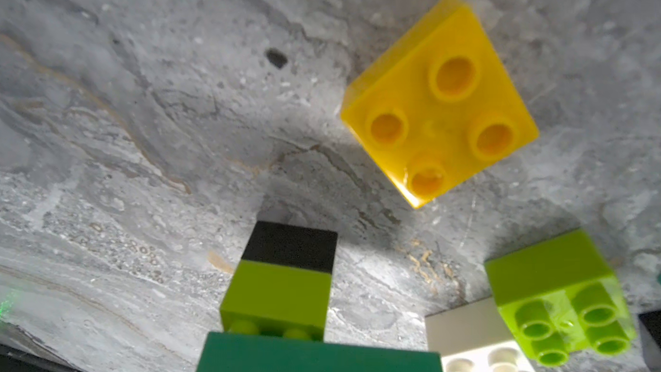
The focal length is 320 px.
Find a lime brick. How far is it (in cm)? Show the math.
Location: (559, 298)
Opposite edges: (539, 243), (577, 350)
Size in pixels = √((577 - 539)² + (350 - 243)²) = 114 px
Physical size ≈ 3.7 cm
Distance from the camera = focal length × physical size / size in pixels = 320 × 3.7 / 114 = 10.4 cm
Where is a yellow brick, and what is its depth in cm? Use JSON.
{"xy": [435, 112], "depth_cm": 7.2}
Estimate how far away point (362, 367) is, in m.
0.076
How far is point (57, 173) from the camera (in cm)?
11.9
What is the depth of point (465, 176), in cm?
7.9
